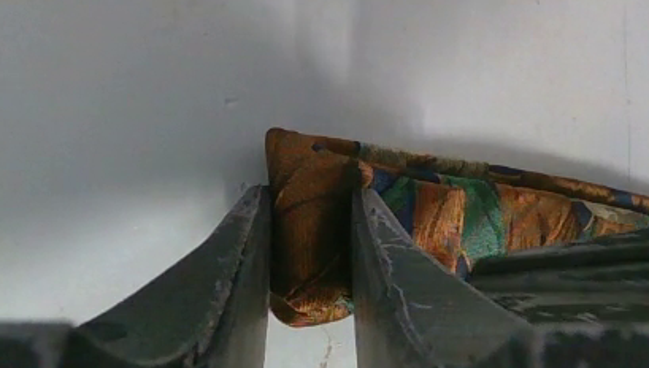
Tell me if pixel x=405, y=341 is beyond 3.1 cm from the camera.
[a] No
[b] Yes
[b]
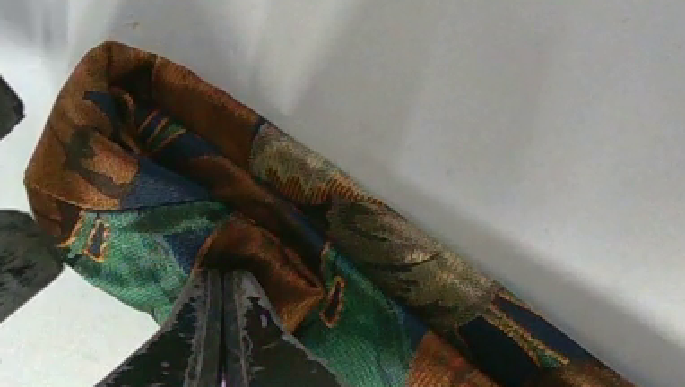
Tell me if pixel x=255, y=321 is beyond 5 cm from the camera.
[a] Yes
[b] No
[a]
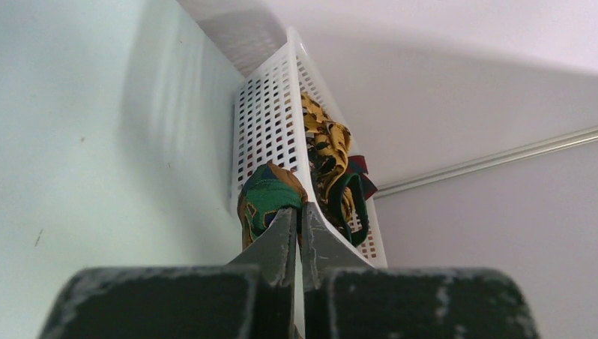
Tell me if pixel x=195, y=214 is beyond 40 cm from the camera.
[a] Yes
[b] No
[b]
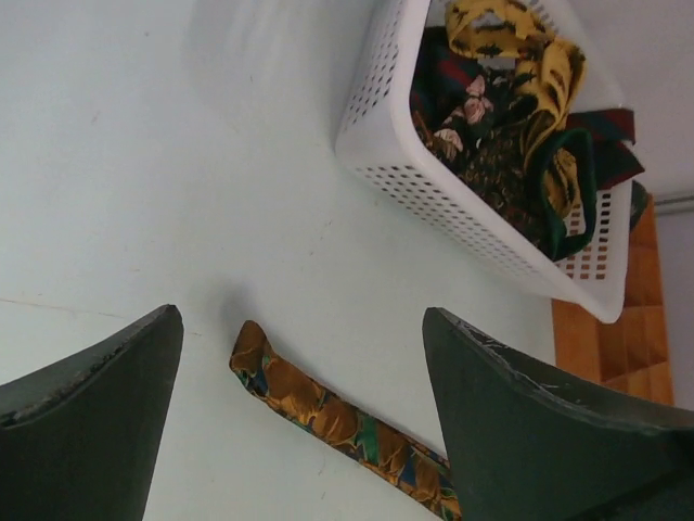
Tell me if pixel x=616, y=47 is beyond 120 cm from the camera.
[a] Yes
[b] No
[b]
